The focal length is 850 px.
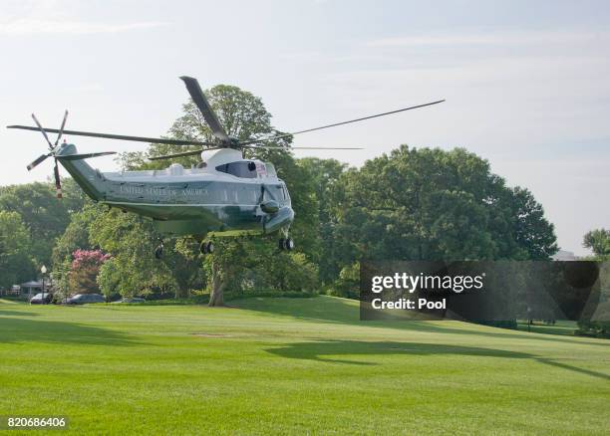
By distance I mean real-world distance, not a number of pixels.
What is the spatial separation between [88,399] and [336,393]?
6518 mm

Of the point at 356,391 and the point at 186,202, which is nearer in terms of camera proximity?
the point at 356,391

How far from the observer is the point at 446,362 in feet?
101

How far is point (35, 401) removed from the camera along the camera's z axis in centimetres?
1855

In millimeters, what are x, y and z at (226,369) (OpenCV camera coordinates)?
(-2310, 4489, 25234)

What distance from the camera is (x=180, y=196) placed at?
39.7 metres

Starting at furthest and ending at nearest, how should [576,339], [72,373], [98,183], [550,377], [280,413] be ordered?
[576,339]
[98,183]
[550,377]
[72,373]
[280,413]

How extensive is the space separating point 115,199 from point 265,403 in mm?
18851

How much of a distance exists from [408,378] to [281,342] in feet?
35.0

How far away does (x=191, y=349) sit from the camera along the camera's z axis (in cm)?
3017

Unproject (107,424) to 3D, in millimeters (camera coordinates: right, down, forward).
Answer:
(-3965, 4145, 17125)

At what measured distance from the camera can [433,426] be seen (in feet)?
62.1

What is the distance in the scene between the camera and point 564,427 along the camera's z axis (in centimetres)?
1989

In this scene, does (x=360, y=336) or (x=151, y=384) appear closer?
(x=151, y=384)

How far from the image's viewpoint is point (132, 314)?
62.9 metres

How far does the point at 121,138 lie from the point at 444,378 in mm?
17983

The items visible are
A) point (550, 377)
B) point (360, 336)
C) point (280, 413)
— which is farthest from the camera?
point (360, 336)

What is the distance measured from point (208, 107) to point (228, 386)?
22.6m

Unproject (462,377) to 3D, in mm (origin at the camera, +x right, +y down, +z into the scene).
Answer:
(4960, 5022, 26828)

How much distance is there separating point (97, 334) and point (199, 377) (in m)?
13.4

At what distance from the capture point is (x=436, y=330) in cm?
6241

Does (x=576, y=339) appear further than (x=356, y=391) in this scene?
Yes

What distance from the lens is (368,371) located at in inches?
1061
